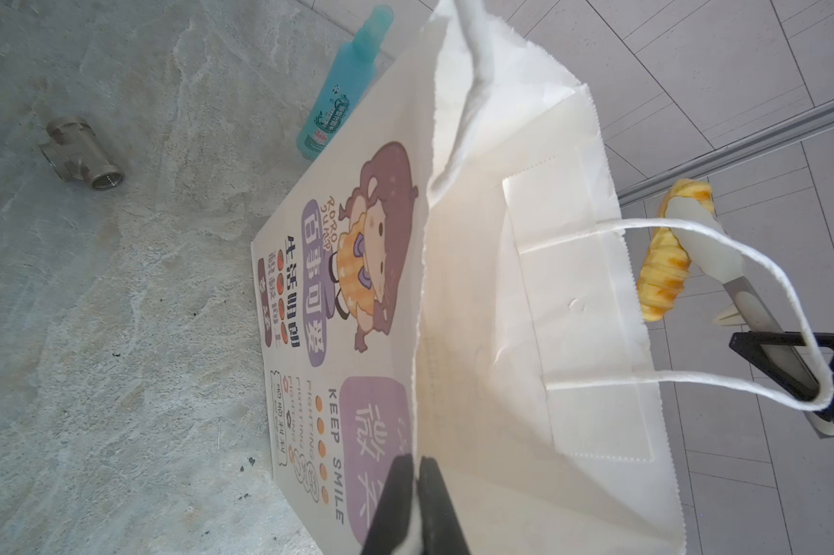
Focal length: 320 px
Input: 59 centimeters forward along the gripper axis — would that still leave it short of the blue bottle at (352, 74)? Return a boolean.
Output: False
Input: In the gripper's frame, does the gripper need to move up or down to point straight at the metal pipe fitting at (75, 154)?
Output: up
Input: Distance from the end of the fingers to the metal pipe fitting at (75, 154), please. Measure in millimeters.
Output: 327
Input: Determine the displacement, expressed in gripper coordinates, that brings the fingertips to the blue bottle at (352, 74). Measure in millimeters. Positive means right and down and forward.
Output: -45, -114, 255
